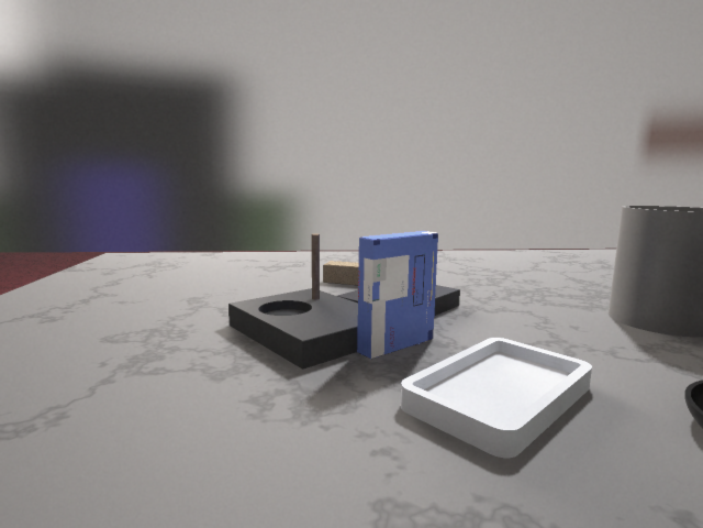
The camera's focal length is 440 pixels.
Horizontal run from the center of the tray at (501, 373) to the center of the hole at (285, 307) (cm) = 17.6
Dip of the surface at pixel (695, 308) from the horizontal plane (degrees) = 90
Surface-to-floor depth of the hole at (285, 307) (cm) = 0.8
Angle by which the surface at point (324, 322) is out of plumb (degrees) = 90
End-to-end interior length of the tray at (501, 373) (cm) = 9.9
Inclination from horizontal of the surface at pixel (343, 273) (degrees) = 90
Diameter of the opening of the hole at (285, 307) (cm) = 4.3
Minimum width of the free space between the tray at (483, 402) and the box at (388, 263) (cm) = 4.7
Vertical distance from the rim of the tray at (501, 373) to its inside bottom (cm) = 0.8
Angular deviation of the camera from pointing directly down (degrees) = 79
